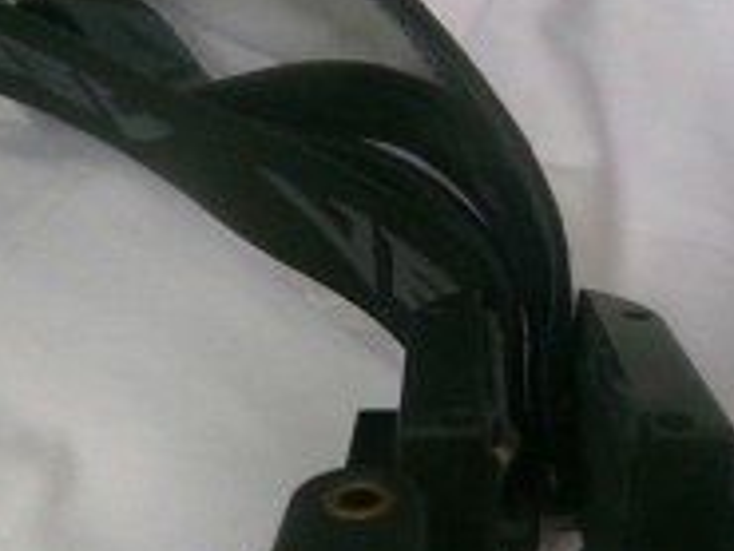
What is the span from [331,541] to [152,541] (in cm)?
9.7

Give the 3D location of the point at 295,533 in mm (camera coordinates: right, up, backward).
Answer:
(-5, -20, -66)

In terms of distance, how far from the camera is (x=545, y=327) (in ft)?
0.33

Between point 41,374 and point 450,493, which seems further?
point 41,374

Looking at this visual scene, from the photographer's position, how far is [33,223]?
0.18 metres

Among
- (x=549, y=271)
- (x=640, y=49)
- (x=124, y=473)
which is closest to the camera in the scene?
(x=549, y=271)

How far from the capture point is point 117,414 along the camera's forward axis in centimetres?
16.2

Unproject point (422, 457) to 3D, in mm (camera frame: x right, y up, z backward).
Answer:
(5, -16, -74)

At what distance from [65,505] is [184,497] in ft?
0.07

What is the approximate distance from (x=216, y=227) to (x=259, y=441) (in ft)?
0.15

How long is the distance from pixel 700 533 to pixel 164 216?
0.14m

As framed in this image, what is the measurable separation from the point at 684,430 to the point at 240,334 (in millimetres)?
107

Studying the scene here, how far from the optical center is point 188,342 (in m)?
0.17

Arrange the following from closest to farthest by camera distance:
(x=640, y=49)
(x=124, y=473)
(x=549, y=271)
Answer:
(x=549, y=271), (x=124, y=473), (x=640, y=49)

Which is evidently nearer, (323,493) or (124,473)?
(323,493)

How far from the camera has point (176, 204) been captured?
0.604 ft

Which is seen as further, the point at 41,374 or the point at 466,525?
the point at 41,374

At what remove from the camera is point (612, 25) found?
192 mm

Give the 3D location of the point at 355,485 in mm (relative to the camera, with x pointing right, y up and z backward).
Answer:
(-1, -18, -72)

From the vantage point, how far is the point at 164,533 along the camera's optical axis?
151 millimetres

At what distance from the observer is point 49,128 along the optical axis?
0.20m

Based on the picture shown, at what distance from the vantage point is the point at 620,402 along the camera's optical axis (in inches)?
3.16
